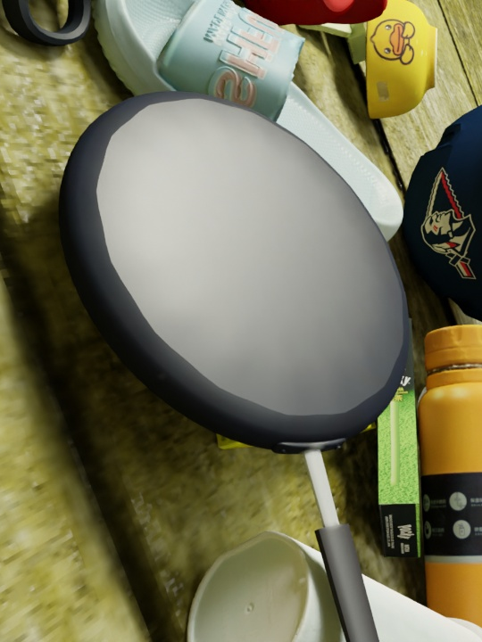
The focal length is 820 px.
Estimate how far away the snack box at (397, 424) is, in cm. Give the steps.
Edges: (410, 319), (419, 557)
Physical span: about 16.8 cm
Span in pixels = sqrt((419 - 410)^2 + (557 - 319)^2) = 238 px
Distance = focal length * physical span / span in pixels = 820 * 16.8 / 238 = 57.9 cm
